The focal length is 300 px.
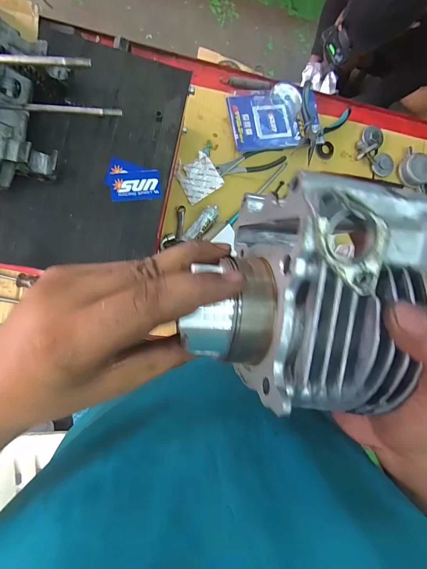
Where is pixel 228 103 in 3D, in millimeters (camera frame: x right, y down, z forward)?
(31, -386, 648)

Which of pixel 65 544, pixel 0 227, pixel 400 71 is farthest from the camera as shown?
pixel 400 71

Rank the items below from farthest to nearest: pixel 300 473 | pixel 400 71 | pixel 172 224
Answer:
pixel 400 71 > pixel 172 224 > pixel 300 473

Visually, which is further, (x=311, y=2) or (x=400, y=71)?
(x=311, y=2)

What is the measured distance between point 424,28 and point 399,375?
136.2 cm

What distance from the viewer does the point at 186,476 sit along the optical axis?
0.181m

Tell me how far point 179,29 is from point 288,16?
565 millimetres

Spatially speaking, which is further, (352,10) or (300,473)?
(352,10)

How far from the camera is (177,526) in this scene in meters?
0.155

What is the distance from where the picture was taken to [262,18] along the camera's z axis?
144.7 cm

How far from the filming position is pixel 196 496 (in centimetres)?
17.0

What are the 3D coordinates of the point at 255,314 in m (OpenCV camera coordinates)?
(0.021, 0.015, 0.150)

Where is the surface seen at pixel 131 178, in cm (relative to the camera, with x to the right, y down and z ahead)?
(-12.4, -16.1, 45.9)

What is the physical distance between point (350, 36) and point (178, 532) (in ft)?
3.880

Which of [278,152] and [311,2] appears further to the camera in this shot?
[311,2]

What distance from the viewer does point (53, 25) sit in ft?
2.008

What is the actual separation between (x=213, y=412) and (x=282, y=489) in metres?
0.064

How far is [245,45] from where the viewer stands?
1417 millimetres

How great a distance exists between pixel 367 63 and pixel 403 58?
0.515 ft

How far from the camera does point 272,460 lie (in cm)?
19.2

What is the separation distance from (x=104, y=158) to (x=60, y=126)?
0.077 metres

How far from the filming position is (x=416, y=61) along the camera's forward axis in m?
1.059

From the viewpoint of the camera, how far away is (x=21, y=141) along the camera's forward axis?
1.258 feet
